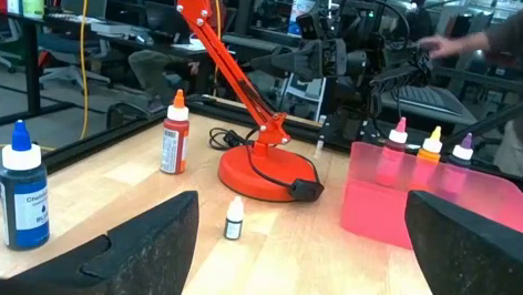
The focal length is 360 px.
How far is the blue bottle at [21, 174] from me, looking through this camera in cm? Answer in JSON.
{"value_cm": 30.3}

Forward distance along the tool axis, fingertips to the small bottle at [176, 125] in cm? Answer in JSON.
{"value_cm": 37.4}

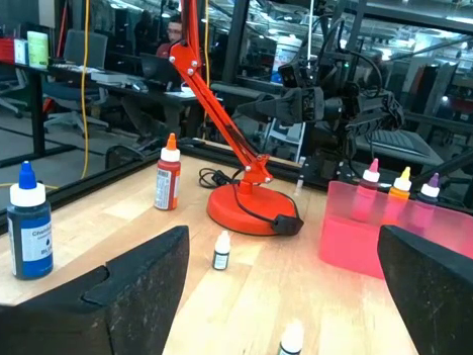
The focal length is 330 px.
How far is the blue bottle at [29, 208] from me, looking through this camera in cm? Answer in JSON.
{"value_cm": 30.3}

Forward distance along the tool axis, fingertips to the small bottle at [169, 165] in cm? Answer in JSON.
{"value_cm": 37.4}

